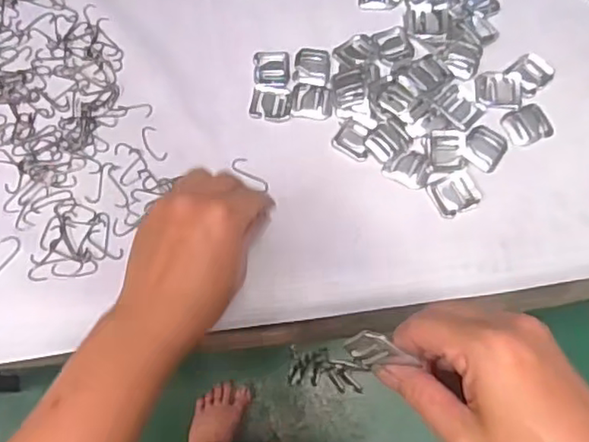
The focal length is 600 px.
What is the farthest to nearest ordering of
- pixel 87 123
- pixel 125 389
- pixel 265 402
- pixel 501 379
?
1. pixel 265 402
2. pixel 87 123
3. pixel 125 389
4. pixel 501 379

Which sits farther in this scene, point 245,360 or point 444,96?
point 245,360

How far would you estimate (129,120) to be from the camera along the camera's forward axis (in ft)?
1.59

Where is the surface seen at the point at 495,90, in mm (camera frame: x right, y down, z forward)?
(165, -110, 516)

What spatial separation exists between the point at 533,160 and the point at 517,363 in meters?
0.26

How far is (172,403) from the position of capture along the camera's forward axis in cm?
118.6

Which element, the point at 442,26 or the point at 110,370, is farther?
the point at 442,26

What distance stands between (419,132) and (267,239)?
0.494ft

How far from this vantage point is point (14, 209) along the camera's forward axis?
45.5 centimetres

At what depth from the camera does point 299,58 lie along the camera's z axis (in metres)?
0.51

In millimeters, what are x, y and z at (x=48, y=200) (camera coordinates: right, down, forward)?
(-199, -16, 460)

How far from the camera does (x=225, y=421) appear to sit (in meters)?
1.14

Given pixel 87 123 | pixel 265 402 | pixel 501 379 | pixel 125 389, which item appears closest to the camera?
pixel 501 379

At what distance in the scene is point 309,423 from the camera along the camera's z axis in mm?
1181

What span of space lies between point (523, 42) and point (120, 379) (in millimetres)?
429

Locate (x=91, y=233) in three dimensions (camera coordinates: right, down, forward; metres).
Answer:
(-0.161, 0.009, 0.458)

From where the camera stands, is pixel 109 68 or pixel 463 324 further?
pixel 109 68

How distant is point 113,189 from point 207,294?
0.18 m

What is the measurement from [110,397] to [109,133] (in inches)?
9.55

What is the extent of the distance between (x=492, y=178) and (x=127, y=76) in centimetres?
31.2

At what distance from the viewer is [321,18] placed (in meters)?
0.53

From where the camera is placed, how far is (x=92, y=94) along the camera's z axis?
486 millimetres

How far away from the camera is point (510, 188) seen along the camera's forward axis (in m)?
0.49
